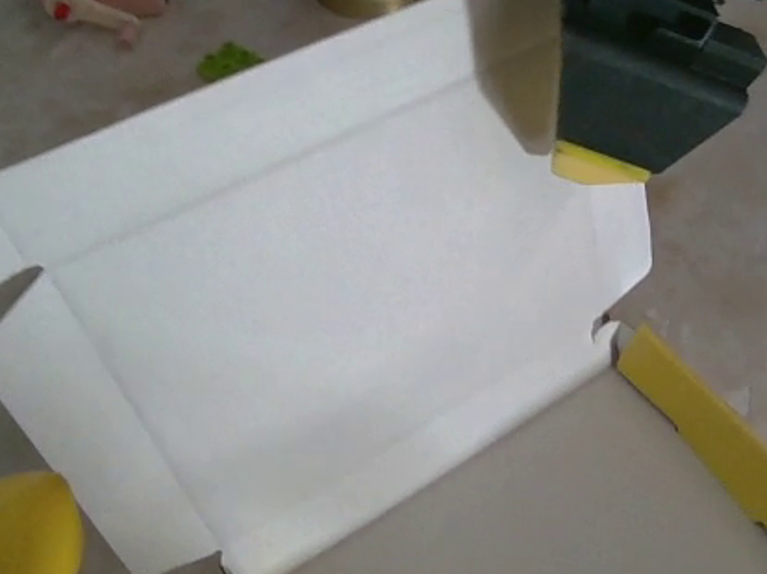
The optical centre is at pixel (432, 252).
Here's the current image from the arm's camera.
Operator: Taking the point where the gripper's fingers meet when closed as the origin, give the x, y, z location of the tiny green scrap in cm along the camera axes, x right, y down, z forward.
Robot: (-13.4, -16.5, 39.0)
